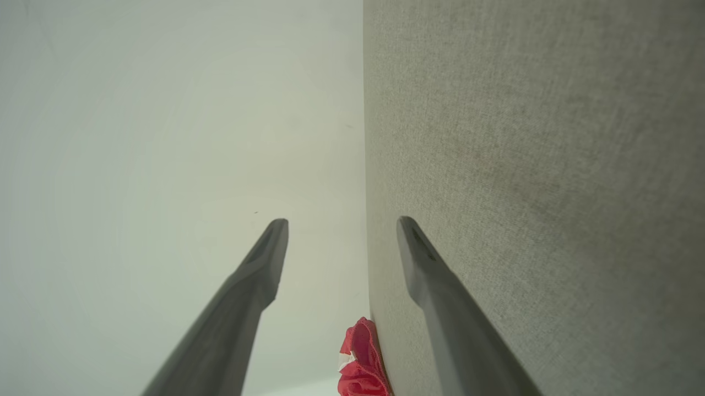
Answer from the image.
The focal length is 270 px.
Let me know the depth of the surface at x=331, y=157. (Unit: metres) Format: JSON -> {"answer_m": 0.639}
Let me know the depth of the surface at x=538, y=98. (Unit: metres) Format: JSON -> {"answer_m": 0.107}
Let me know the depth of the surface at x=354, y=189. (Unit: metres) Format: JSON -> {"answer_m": 0.695}
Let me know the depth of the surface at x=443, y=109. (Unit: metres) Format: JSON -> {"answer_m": 0.169}
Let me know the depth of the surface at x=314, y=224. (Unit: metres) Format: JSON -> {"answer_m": 0.739}
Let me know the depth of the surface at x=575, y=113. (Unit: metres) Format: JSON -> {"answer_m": 0.095}
